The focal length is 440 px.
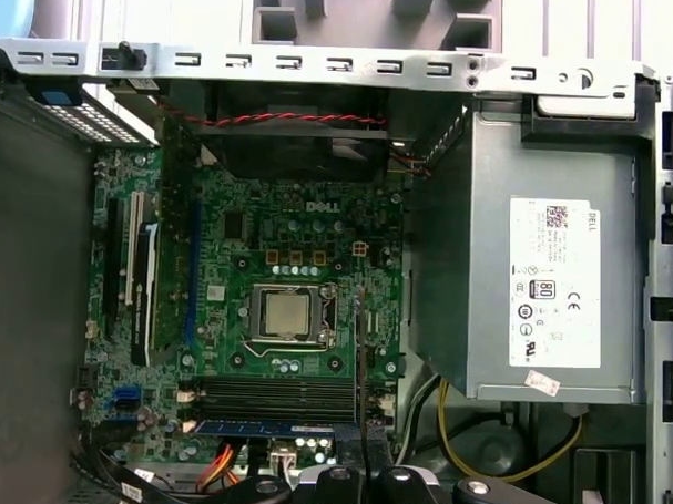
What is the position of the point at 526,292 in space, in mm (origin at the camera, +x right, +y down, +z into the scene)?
(87, 19, 203)

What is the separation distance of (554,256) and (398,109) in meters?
0.106

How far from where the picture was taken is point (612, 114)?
196 millimetres

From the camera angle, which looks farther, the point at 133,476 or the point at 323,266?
the point at 323,266

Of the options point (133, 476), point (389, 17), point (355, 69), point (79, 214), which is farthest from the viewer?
point (389, 17)

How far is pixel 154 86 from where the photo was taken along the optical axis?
8.07 inches

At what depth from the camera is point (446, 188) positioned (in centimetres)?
25.3

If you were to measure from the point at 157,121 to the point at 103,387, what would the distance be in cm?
20.5

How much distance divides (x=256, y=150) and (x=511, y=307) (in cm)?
15.0

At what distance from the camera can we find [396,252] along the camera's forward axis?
0.346m

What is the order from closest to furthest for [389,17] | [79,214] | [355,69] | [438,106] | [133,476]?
[355,69] → [438,106] → [133,476] → [79,214] → [389,17]

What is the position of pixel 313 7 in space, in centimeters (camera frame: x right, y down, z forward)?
(-1.9, -19.9, 35.7)

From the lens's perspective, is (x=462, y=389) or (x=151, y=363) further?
(x=151, y=363)

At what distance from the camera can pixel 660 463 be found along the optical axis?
7.46 inches

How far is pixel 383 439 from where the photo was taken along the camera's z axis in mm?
138

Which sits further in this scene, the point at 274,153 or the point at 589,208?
the point at 274,153

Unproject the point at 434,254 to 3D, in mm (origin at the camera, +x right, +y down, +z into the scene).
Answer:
(61, 1, 276)

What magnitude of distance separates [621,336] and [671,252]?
4.3 centimetres

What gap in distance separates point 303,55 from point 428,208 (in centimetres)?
14.0

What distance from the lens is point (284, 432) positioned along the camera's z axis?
0.315 m

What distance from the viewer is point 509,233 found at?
205 millimetres

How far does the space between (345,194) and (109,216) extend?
0.603 feet

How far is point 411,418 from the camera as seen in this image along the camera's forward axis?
0.337 metres
